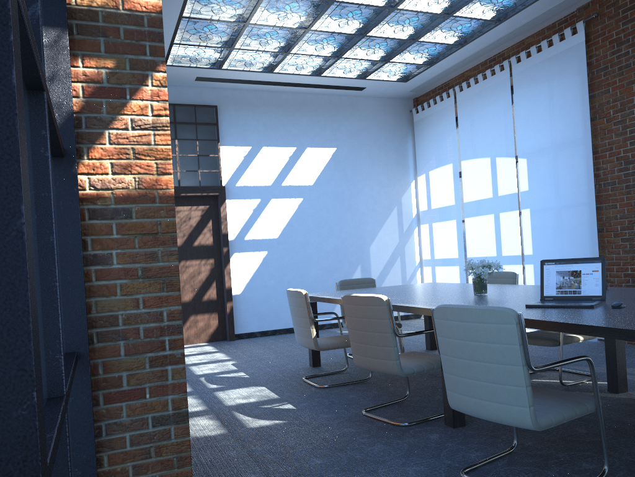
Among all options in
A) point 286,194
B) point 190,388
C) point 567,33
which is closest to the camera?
point 190,388

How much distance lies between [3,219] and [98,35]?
208 cm

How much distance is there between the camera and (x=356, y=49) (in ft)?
24.7

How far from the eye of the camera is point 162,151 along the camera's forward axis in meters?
2.47

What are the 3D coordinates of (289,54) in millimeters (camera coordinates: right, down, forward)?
(-379, -2820, 7552)

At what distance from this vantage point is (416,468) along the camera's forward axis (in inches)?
120

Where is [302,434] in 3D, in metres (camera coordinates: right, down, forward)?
(-0.10, 1.19, 3.77)

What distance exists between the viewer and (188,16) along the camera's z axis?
6.20 m

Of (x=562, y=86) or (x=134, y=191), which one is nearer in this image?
(x=134, y=191)

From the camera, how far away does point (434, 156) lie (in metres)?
9.41

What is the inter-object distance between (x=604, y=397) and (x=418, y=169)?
6315mm

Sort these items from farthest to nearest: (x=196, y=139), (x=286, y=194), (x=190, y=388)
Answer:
1. (x=286, y=194)
2. (x=196, y=139)
3. (x=190, y=388)

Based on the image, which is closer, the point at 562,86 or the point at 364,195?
the point at 562,86

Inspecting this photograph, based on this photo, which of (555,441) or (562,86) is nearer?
(555,441)

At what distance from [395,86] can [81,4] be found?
24.5 feet

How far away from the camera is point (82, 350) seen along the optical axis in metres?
2.26

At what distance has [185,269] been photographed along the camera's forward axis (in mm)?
8521

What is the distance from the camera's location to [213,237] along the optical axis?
8689mm

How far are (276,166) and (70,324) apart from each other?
7.06m

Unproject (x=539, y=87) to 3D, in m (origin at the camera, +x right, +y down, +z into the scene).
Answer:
(2.89, -2.25, 7.13)

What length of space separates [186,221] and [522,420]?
6866 millimetres

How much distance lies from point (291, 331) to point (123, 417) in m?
6.73

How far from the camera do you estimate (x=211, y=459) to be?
3389 mm
